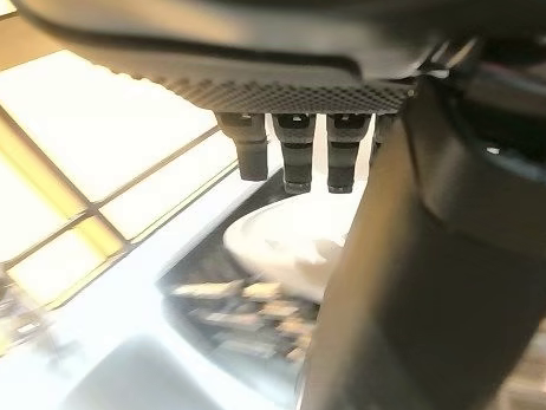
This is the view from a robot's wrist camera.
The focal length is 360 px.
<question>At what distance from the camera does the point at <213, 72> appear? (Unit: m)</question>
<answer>0.067 m</answer>
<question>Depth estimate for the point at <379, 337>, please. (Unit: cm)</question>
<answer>6.4 cm</answer>
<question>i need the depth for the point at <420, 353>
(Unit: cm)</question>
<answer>6.2 cm</answer>
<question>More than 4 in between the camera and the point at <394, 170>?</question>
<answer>no</answer>
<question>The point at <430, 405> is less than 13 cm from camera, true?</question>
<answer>yes</answer>
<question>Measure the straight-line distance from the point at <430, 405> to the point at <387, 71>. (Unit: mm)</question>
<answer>64 mm</answer>
